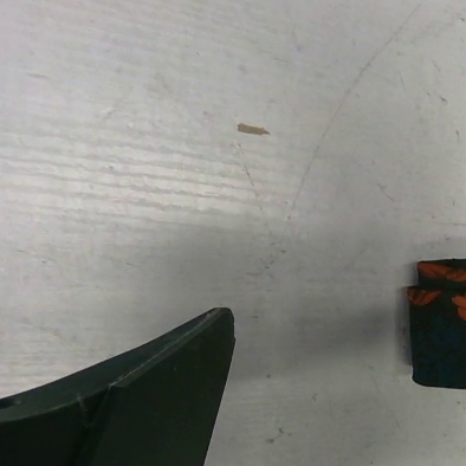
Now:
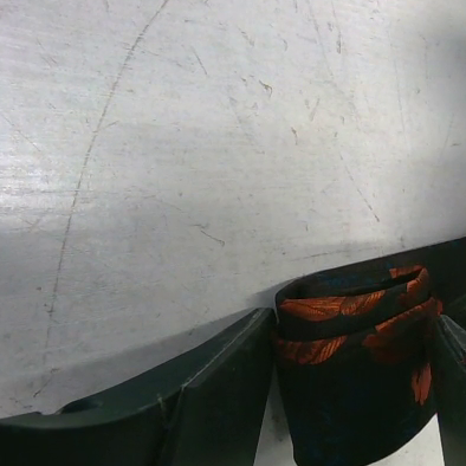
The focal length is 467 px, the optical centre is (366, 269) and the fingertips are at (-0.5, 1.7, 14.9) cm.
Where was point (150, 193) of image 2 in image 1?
[355, 159]
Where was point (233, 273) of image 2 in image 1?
[395, 222]
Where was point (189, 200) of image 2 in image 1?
[377, 168]
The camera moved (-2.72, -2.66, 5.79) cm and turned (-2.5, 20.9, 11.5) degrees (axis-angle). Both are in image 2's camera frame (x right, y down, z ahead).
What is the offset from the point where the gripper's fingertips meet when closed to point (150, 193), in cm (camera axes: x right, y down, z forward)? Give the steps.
Same point in image 1: (355, 159)
Lens distortion: small
Without the rotation = (355, 159) rotated by (2.5, -20.9, -11.5) degrees = (148, 149)
Parallax in y = 149 - 193 = -44 px
Pixels from centre = 149 - 269 = -120 px
Depth = (focal length × move down - pixels from centre × move ahead) / parallax = (467 × (-2.66) - (-120) × 5.79) / (-44) = (-1242.22 - (-694.8)) / (-44) = -547.42 / (-44) = 12.4 cm
Right of the camera = (x - centre x) × depth / focal length = (150 - 366) × 12.4 / 467 = -5.7 cm
Down from the camera = (y - centre y) × depth / focal length = (193 - 269) × 12.4 / 467 = -2.0 cm
From the fingertips = (right, down, depth) - fingertips = (-5.7, -2.0, 12.4) - (-0.5, 1.7, 14.9) = (-5.2, -3.7, -2.5) cm
Is that point where the fingertips would close? no
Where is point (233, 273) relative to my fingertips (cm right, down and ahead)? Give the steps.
Same point in image 1: (395, 222)
Lens distortion: small
Without the rotation = (395, 222) rotated by (2.5, -20.9, -11.5) degrees = (208, 211)
Parallax in y = 211 - 273 = -62 px
Pixels from centre = 211 - 269 = -58 px
Depth = (focal length × move down - pixels from centre × move ahead) / parallax = (467 × (-2.66) - (-58) × 5.79) / (-62) = (-1242.22 - (-335.82)) / (-62) = -906.4 / (-62) = 14.6 cm
Right of the camera = (x - centre x) × depth / focal length = (233 - 366) × 14.6 / 467 = -4.2 cm
Down from the camera = (y - centre y) × depth / focal length = (273 - 269) × 14.6 / 467 = 0.1 cm
From the fingertips = (right, down, depth) - fingertips = (-4.2, 0.1, 14.6) - (-0.5, 1.7, 14.9) = (-3.7, -1.6, -0.3) cm
Is that point where the fingertips would close? maybe
